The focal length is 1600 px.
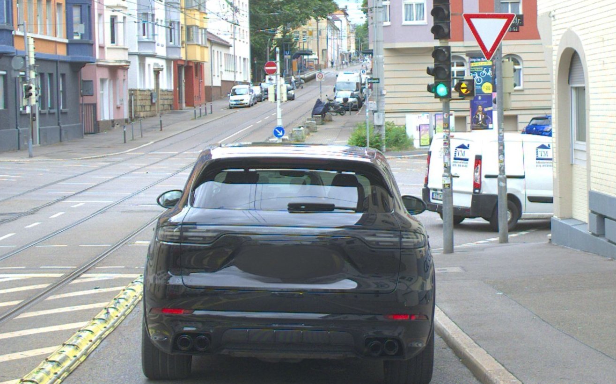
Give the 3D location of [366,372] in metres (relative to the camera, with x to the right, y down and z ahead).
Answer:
(0.39, 1.19, 10.66)

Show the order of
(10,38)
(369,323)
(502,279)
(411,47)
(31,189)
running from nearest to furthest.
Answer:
(369,323) < (502,279) < (31,189) < (10,38) < (411,47)

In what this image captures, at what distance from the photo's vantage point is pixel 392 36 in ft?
211

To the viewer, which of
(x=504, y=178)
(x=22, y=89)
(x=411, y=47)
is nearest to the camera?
(x=504, y=178)

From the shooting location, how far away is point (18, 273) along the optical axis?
20.4 metres

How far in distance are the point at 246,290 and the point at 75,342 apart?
3.87 metres

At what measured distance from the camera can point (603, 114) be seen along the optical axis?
22.3 metres

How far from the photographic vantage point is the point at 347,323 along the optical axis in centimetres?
987

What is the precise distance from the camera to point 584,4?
78.0 feet

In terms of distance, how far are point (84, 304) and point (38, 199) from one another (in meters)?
23.1

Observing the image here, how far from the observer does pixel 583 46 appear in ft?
78.4

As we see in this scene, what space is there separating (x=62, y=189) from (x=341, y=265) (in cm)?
3420

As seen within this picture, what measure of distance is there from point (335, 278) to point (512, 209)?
1806 centimetres

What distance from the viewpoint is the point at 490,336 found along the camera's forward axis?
44.8 feet

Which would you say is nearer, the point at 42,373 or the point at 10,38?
the point at 42,373

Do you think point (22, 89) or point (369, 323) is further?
point (22, 89)

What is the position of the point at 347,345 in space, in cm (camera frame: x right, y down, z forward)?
(24, 94, 988)

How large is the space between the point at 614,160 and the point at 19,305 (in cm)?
890

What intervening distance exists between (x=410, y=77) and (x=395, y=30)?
14.3 m

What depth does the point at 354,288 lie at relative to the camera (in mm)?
10222

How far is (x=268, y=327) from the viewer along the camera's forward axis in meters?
9.90

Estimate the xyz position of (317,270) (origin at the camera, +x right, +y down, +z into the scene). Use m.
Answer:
(0.06, 0.49, 10.02)

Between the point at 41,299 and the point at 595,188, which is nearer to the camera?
the point at 41,299
